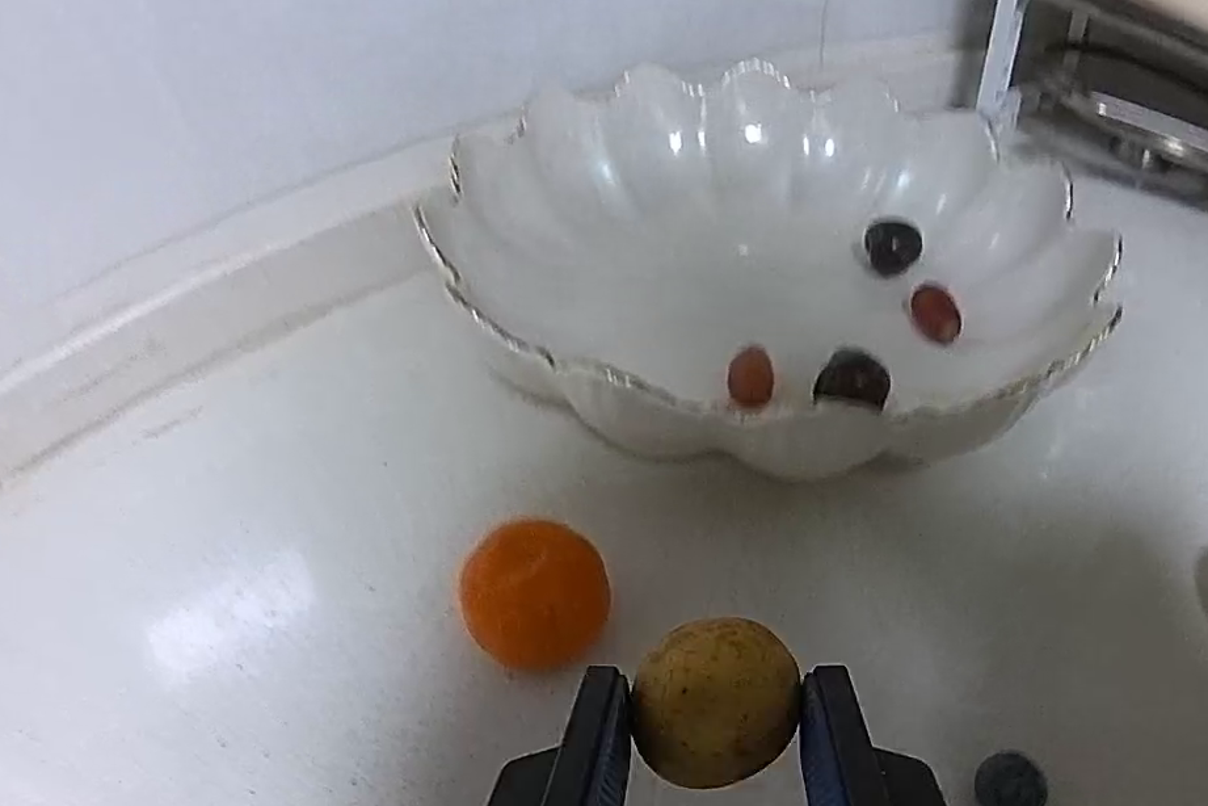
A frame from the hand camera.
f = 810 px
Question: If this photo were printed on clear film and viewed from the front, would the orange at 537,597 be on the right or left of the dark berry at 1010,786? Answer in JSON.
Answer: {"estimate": "left"}

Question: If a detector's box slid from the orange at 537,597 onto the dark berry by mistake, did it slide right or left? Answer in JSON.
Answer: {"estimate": "right"}

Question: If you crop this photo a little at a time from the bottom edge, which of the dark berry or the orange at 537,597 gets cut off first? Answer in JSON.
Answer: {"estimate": "the dark berry"}

